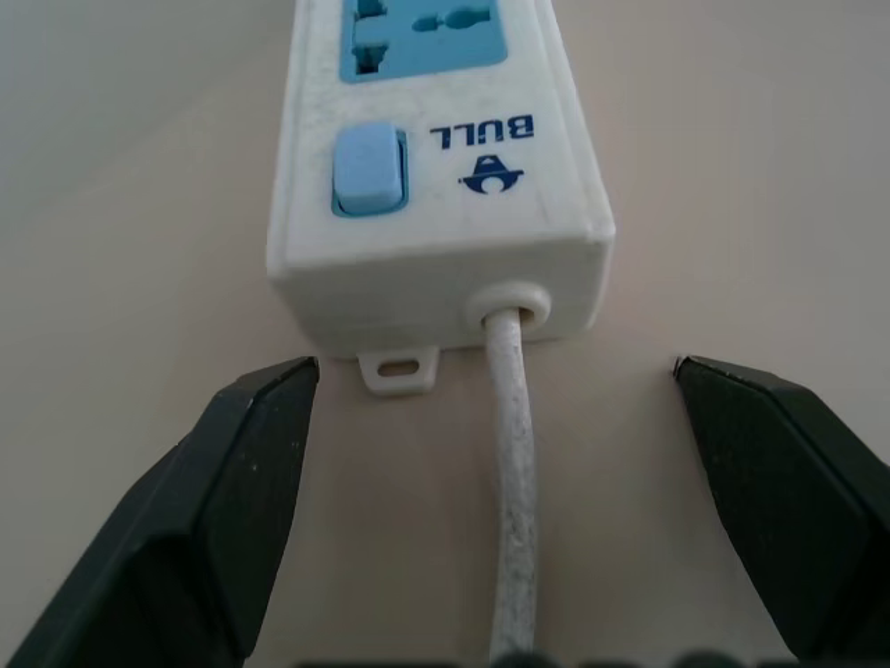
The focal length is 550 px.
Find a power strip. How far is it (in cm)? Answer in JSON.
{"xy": [440, 202], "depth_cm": 8.5}
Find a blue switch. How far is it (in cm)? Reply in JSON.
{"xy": [369, 153], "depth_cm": 8.7}
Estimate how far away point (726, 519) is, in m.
0.082
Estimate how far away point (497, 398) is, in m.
0.089
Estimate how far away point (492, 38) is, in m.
0.100
